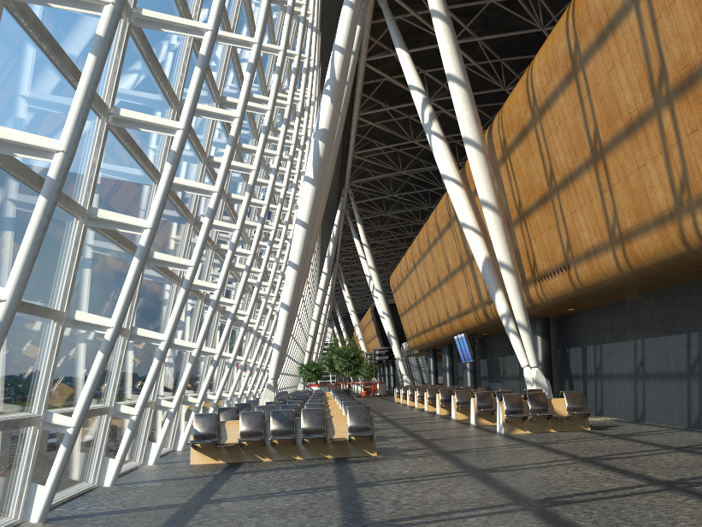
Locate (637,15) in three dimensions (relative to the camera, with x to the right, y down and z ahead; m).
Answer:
(4.32, -3.70, 12.05)

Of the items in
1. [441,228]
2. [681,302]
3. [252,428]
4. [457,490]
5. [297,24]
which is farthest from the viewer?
[441,228]

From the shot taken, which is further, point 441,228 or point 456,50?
point 441,228

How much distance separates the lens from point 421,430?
18.3 metres

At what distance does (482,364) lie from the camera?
3577 cm

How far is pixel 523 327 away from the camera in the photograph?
20.9m

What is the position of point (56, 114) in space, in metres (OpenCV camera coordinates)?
(-2.72, -1.36, 7.08)

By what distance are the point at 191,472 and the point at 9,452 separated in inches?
179

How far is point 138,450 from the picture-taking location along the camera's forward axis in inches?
503

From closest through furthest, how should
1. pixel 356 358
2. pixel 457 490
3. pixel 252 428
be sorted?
pixel 457 490, pixel 252 428, pixel 356 358

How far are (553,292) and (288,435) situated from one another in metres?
9.04

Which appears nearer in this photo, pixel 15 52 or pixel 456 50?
pixel 15 52

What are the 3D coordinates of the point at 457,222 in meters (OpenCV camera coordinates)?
(3.73, -1.41, 26.89)

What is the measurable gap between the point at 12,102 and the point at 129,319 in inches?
194

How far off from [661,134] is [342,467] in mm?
7157

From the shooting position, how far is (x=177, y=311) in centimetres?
1063

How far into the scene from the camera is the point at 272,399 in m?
20.7

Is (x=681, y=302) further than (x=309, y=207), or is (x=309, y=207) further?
(x=309, y=207)

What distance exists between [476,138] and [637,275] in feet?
23.0

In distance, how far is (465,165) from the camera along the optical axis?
2439 centimetres

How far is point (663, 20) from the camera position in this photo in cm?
1140

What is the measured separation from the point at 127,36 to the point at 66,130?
3.40m

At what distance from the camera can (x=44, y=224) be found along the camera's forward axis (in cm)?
535
